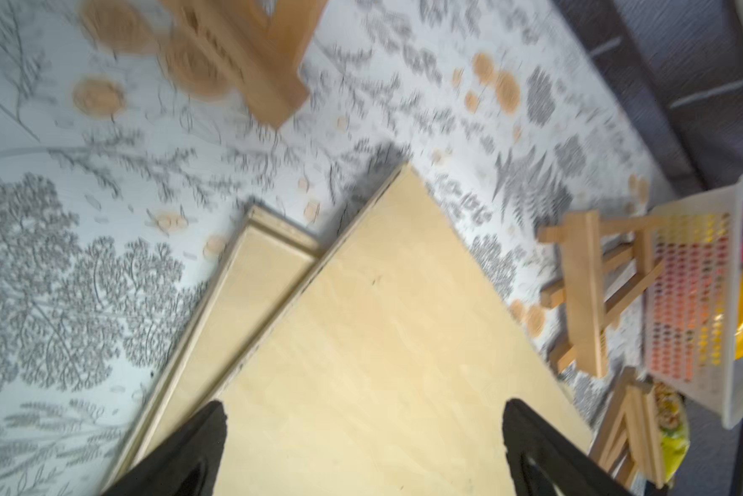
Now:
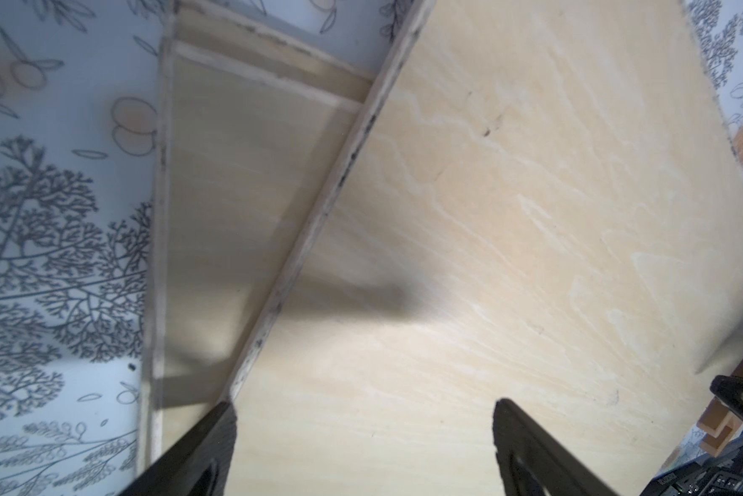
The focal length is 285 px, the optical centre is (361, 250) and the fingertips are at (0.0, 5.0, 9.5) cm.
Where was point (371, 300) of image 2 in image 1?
[305, 356]
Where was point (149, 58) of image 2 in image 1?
[230, 223]
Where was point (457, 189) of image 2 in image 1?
[357, 305]
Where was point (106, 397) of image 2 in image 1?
[127, 392]
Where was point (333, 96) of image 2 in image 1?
[306, 255]
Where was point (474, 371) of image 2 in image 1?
[361, 425]
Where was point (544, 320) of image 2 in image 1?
[408, 398]
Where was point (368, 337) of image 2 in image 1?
[300, 379]
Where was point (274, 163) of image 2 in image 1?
[274, 278]
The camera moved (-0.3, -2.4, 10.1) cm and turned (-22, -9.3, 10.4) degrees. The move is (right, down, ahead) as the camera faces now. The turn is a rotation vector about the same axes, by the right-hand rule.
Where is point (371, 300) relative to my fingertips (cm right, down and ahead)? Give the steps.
In image 1: (305, 356)
Lens distortion: small, but non-square pixels can throw off triangulation
Depth by eye ≈ 11.1 cm
Right of the camera = (x - centre x) × depth / focal length = (371 - 361) × 11.1 / 285 = 0.4 cm
Down from the camera = (y - centre y) × depth / focal length = (300 - 250) × 11.1 / 285 = 1.9 cm
Offset = (right, down, depth) - fingertips = (0.4, 1.9, 11.1) - (0.0, 5.0, 9.5) = (0.4, -3.1, 1.6) cm
Would closing now pinch that exact spot? no
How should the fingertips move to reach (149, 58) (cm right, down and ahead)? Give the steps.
In image 1: (230, 223)
Lens distortion: small
Without the rotation = (230, 223) rotated by (22, 9.3, -10.4) degrees = (260, 131)
Parallax in x = 260 - 149 = 111 px
Pixels from centre = 260 - 361 = -101 px
Depth = (focal length × move right - pixels from centre × move ahead) / parallax = (285 × (-0.3) - (-101) × 10.1) / 111 = (-85.5 - (-1020.1)) / 111 = 934.6 / 111 = 8.4 cm
Right of the camera ≈ -6.3 cm
Down from the camera ≈ -5.3 cm
Offset = (right, down, depth) - fingertips = (-6.3, -5.3, 8.4) - (0.0, 5.0, 9.5) = (-6.3, -10.3, -1.1) cm
Would closing now pinch that exact spot? no
